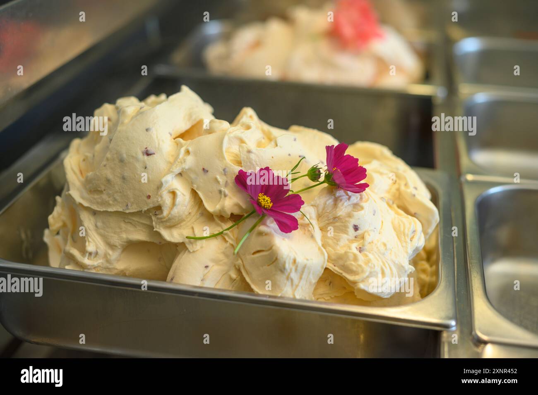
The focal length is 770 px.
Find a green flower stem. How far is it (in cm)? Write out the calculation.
Location: (222, 230)
Opposite edges: (187, 238), (255, 212)
Size in the image = sqrt((255 - 187)^2 + (238 - 212)^2) = 73 px
True size ≈ 5.2 cm
Distance = focal length * true size / size in the image = 770 * 5.2 / 73 = 54.8 cm
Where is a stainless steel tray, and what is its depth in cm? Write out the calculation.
Location: (222, 28)
Opposite edges: (173, 51), (442, 69)
Size in the image = sqrt((442 - 173)^2 + (69 - 51)^2) = 270 px
True size ≈ 35.6 cm
Distance = focal length * true size / size in the image = 770 * 35.6 / 270 = 101.5 cm
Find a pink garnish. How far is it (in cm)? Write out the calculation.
Location: (271, 196)
Opposite edges: (239, 170), (298, 223)
Size in the image = sqrt((298 - 239)^2 + (223 - 170)^2) = 79 px
True size ≈ 5.5 cm
Distance = focal length * true size / size in the image = 770 * 5.5 / 79 = 53.6 cm
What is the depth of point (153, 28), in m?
0.982
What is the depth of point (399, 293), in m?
0.561
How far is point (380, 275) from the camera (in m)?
0.543
